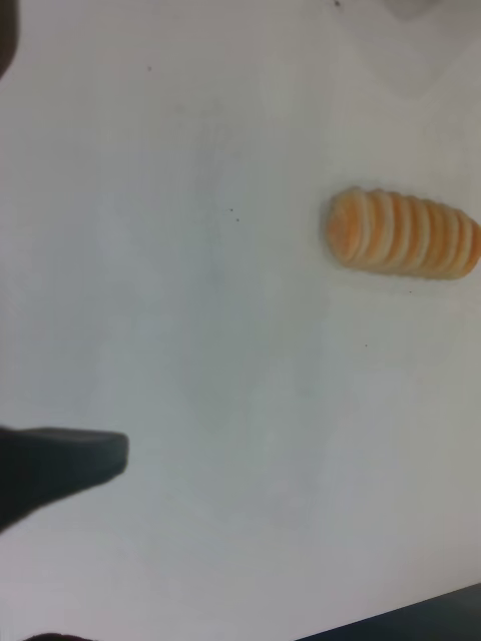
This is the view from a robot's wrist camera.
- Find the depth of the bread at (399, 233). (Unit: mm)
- 468 millimeters
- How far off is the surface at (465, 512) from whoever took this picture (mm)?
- 563 millimeters
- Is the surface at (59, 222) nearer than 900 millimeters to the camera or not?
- yep
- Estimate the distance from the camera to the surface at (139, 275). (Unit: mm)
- 427 millimeters
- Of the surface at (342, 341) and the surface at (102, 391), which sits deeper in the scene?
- the surface at (342, 341)
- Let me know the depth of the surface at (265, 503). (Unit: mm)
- 476 millimeters
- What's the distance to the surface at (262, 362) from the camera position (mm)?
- 470 millimeters
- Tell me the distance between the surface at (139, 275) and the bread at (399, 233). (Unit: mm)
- 200 millimeters
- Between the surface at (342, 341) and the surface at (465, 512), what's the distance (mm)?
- 211 millimeters
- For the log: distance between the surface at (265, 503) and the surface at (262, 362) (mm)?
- 110 millimeters
